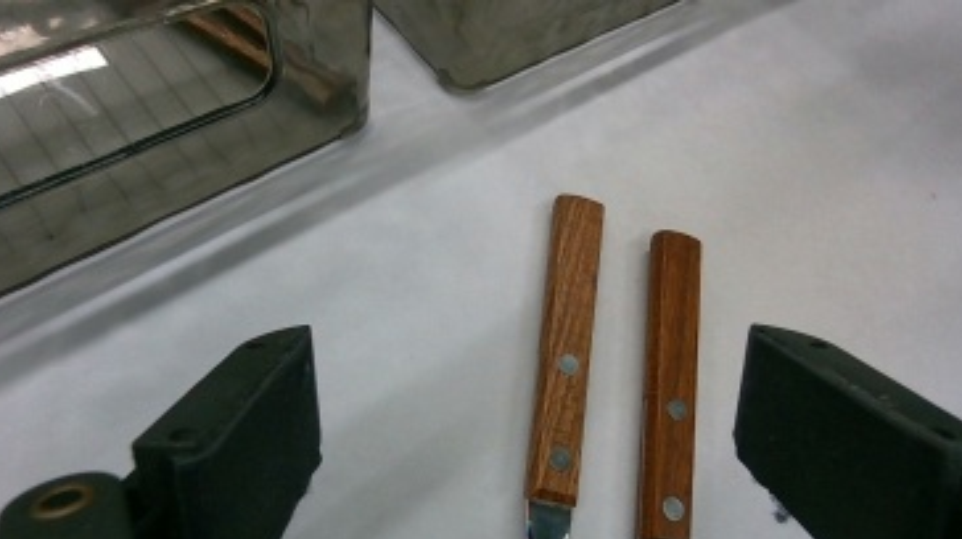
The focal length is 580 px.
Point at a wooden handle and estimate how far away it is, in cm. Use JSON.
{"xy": [580, 212], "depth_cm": 18.4}
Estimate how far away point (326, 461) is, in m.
0.147
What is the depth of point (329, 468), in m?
0.146
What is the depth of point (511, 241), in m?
0.187
